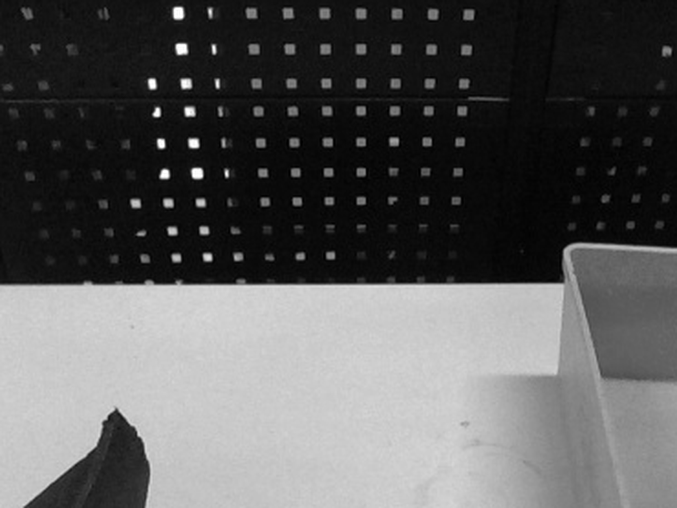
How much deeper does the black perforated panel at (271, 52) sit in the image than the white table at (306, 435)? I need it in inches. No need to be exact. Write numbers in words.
Thirteen inches
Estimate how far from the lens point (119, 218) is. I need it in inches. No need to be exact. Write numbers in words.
Thirty-four inches
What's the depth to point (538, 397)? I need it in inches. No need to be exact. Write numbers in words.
Eighteen inches
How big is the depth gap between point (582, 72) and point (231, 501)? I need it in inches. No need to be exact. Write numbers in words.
Fifteen inches
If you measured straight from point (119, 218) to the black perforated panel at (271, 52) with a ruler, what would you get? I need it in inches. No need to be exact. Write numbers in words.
Ten inches
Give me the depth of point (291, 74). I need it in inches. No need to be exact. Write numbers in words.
Thirty-one inches
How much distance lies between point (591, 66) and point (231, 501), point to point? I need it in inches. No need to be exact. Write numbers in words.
Twenty-four inches
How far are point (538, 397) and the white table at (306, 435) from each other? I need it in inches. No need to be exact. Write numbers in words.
Six inches
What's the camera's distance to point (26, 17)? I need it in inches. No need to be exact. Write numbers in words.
Thirty inches
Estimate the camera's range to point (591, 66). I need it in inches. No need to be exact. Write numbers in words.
Thirty-one inches
